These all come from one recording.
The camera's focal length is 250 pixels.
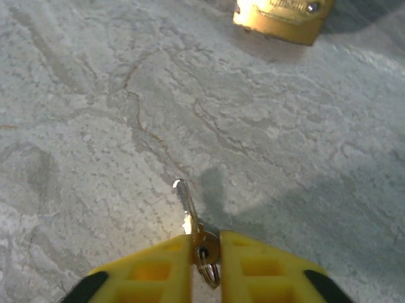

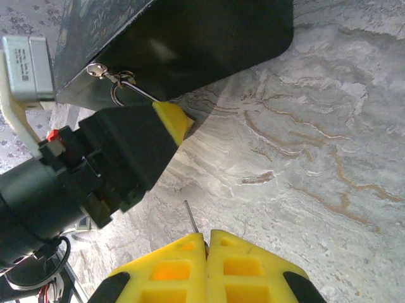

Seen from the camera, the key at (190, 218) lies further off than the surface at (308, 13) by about 0.045 metres.
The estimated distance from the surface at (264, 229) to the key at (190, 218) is 0.068 metres.
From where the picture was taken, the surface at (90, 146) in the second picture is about 0.159 metres away.
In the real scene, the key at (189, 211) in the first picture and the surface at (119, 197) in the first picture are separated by 0.029 metres, point to point.
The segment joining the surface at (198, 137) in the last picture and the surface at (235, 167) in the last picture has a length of 0.049 metres.
